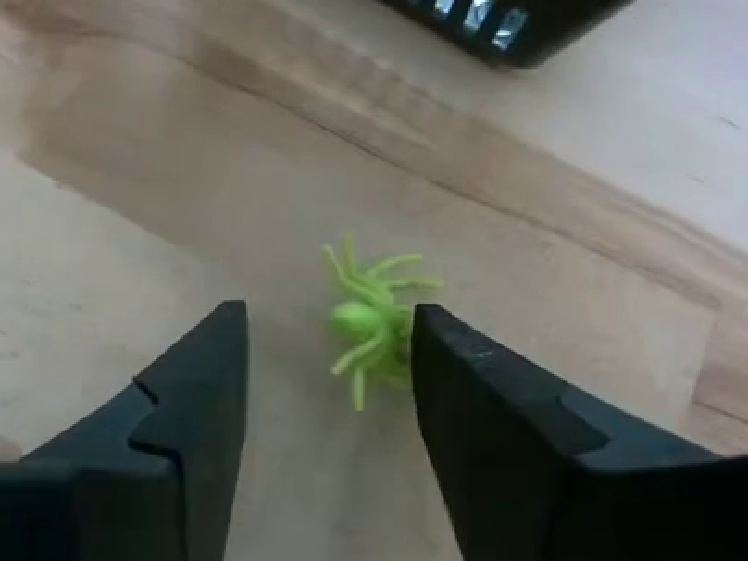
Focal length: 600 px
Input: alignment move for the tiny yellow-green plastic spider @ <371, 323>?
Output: 0.5cm right, 0.2cm up
